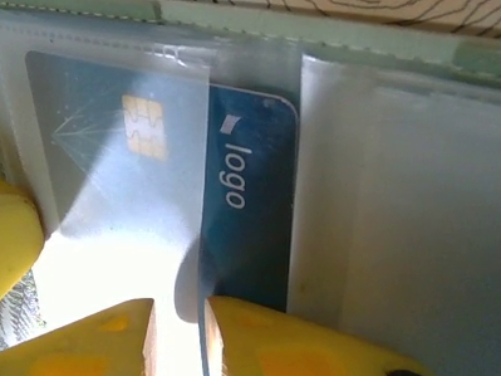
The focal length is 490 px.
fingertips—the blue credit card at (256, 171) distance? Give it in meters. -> The fingertips are 0.036 meters from the blue credit card at (256, 171).
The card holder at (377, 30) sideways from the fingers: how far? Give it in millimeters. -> Best guess: 24 millimeters right.
